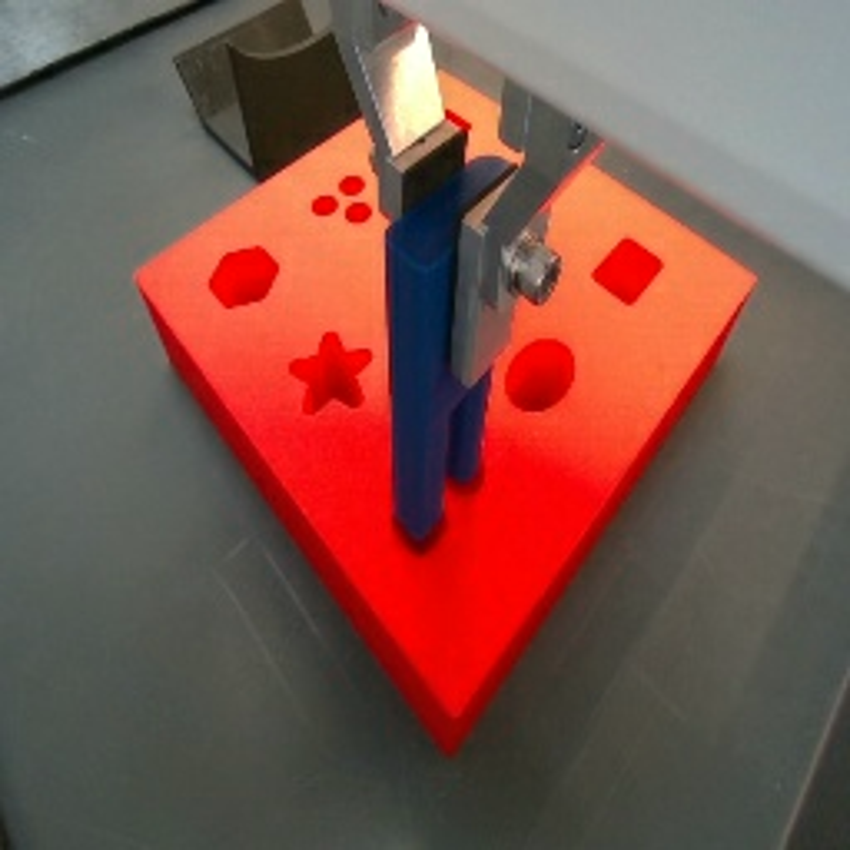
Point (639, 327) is 49 mm above the tabletop.
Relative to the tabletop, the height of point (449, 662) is 48 mm.
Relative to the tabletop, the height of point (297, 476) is 49 mm.
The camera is 227 mm above the tabletop.
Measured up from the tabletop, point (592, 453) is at 49 mm.
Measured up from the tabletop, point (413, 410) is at 117 mm.
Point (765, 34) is 202 mm above the tabletop.
